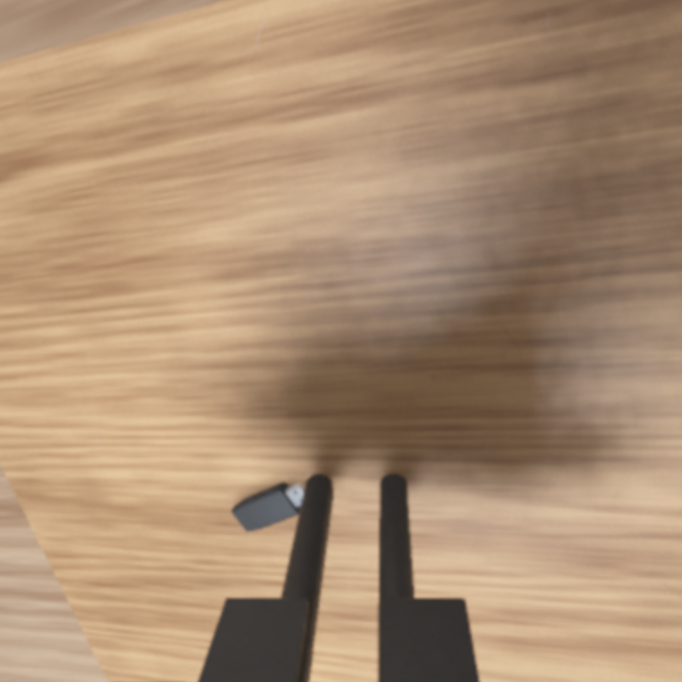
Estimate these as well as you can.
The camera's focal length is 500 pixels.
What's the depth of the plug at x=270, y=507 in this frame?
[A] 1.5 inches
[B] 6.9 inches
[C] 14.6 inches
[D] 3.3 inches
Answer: [B]
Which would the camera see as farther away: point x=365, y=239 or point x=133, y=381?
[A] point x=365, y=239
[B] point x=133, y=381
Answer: [B]
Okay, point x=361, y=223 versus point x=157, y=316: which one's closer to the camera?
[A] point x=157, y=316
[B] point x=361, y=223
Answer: [B]
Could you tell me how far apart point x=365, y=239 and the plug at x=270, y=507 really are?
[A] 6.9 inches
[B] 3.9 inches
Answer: [B]
